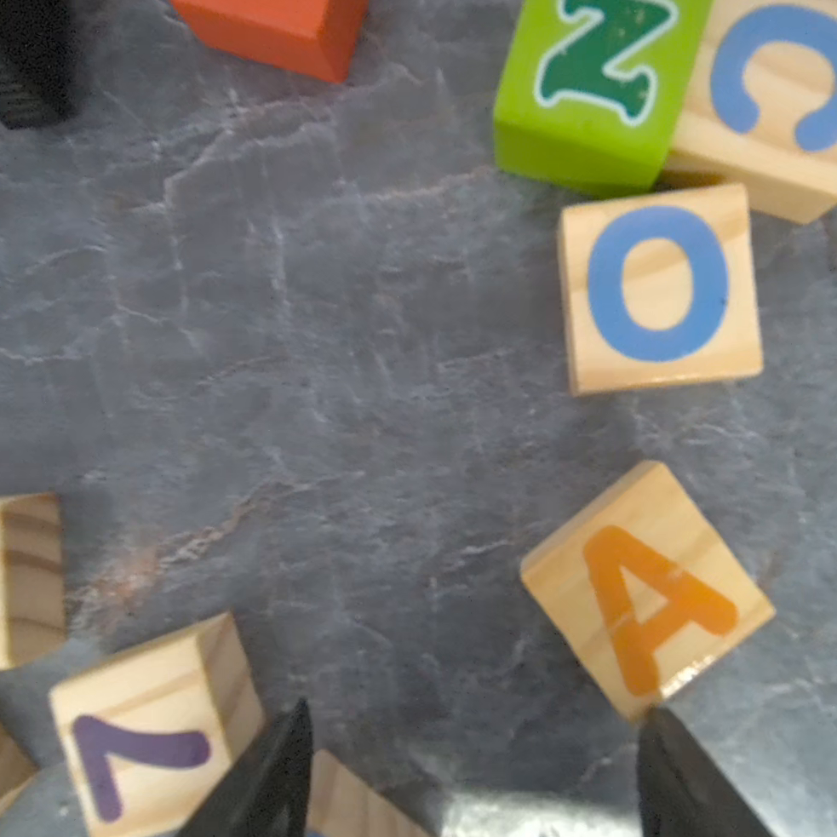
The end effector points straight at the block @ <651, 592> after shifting 0.032 m to the right and 0.023 m up.
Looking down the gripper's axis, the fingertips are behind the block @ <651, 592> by 0.009 m.
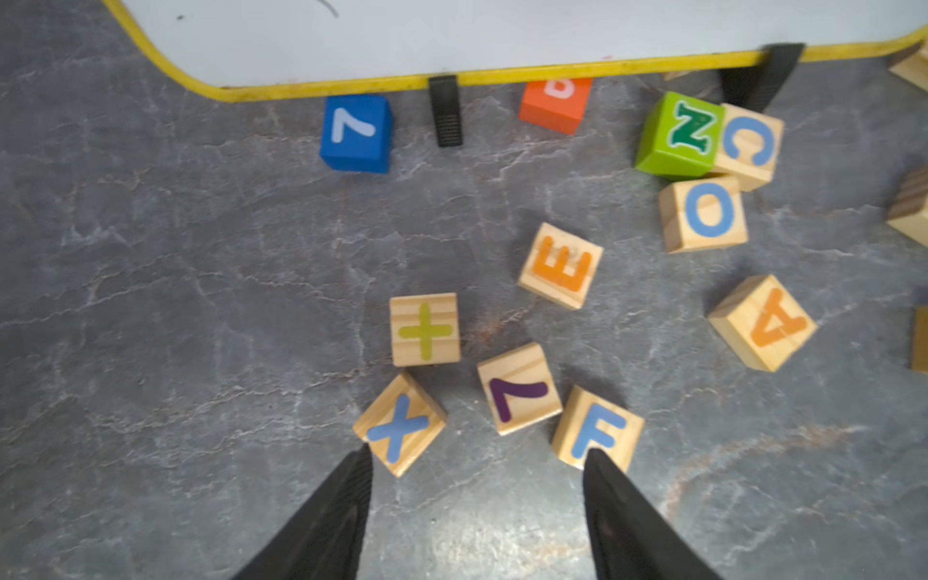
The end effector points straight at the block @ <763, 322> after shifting 0.133 m to the right and 0.008 m up.
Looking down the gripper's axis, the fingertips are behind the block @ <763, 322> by 0.061 m.
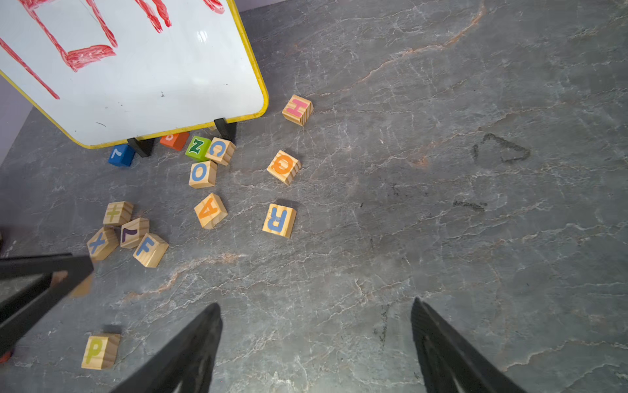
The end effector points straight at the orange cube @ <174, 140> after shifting 0.210 m to the left and 0.007 m up.
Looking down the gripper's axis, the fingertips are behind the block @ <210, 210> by 0.167 m.
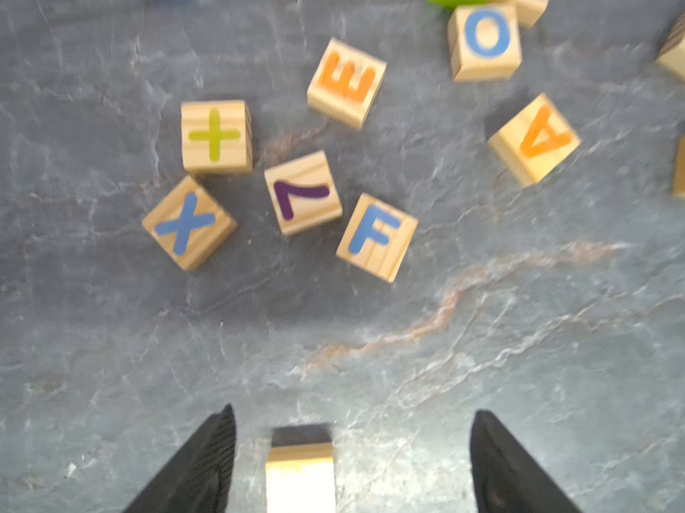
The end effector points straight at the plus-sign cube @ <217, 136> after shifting 0.058 m to the left and 0.050 m up.
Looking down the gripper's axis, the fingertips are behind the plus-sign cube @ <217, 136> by 0.107 m.
